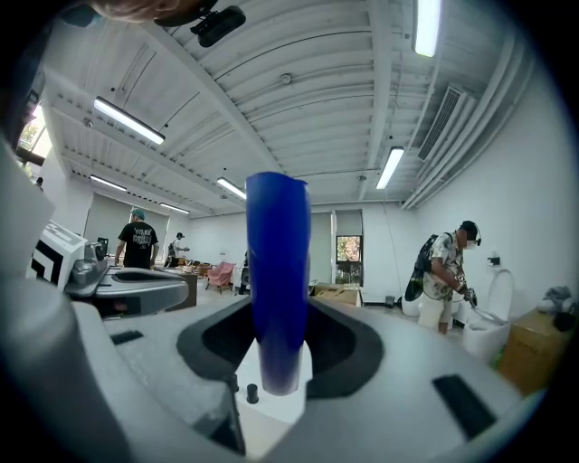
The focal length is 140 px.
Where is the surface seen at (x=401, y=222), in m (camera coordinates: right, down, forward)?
(3.069, -0.201, 2.977)

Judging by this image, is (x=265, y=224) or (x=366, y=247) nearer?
(x=265, y=224)

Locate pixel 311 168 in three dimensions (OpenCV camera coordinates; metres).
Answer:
(0.497, -1.200, 2.471)

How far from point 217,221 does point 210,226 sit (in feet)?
1.336

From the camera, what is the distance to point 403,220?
2.958m

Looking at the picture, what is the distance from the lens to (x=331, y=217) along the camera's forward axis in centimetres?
375.3

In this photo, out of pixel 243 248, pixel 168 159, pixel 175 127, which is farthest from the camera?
pixel 243 248

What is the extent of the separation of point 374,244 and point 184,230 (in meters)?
6.836

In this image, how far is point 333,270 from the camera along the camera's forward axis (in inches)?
135.61

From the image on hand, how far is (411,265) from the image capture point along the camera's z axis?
2648 mm

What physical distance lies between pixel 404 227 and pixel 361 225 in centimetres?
119.0

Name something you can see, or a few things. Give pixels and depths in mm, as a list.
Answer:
- bottle [279, 270]: 70 mm

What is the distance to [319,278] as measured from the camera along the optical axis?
11.744ft

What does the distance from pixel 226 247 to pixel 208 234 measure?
3.573ft

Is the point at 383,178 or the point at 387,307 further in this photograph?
the point at 387,307

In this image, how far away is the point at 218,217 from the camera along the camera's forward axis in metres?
4.915

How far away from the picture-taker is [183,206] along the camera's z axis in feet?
13.834

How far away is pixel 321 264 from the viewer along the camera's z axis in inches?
143.39
